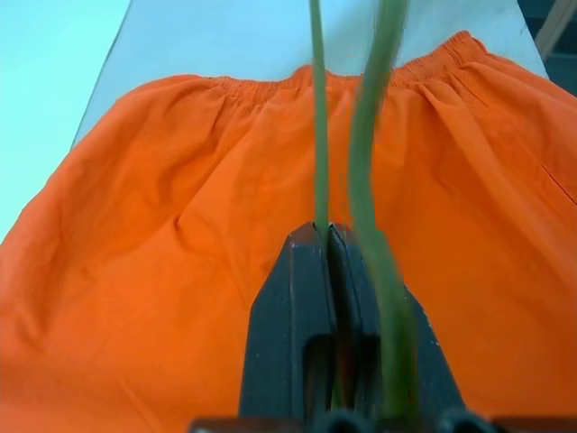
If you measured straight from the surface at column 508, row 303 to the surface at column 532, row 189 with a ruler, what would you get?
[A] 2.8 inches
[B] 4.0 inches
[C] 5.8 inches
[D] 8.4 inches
[A]
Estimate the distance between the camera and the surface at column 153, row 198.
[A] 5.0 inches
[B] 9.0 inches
[B]
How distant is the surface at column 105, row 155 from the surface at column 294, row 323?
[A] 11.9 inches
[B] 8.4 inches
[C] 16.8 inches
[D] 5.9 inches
[B]
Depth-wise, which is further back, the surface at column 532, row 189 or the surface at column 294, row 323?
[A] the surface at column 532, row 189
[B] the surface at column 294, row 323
[A]
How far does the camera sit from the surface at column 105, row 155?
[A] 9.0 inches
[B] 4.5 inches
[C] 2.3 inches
[A]
